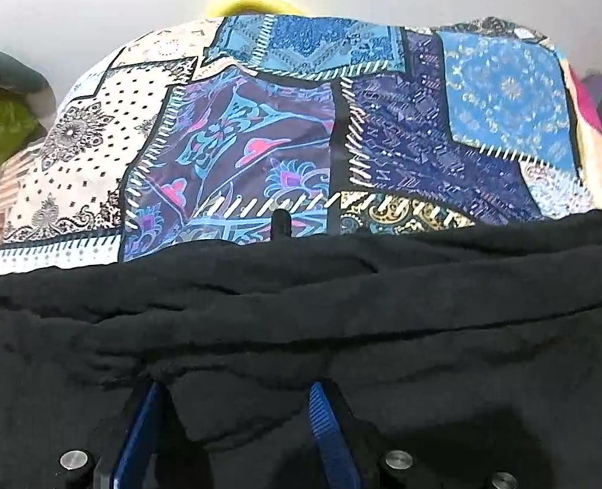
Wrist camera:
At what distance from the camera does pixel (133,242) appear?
27.9cm, roughly.
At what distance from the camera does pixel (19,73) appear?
100.0cm, roughly.
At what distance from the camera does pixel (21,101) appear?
115.2cm, roughly.
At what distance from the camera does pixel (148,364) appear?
11.6cm, roughly.
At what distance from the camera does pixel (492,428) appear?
9.8cm, roughly.
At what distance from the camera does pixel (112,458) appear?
6.2cm, roughly.
